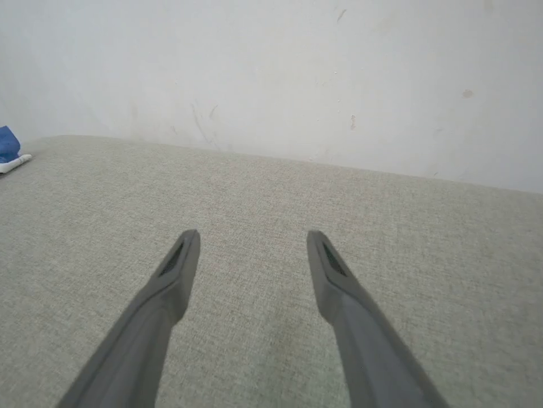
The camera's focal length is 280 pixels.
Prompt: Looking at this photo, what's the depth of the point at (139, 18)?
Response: It's 0.408 meters away.

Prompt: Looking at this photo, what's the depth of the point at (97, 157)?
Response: It's 0.362 meters away.

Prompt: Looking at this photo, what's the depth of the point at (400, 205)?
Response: It's 0.242 meters away.

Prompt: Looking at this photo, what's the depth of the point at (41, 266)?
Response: It's 0.195 meters away.

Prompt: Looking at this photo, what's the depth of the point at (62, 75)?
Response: It's 0.544 meters away.

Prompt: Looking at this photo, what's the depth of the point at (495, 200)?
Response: It's 0.245 meters away.

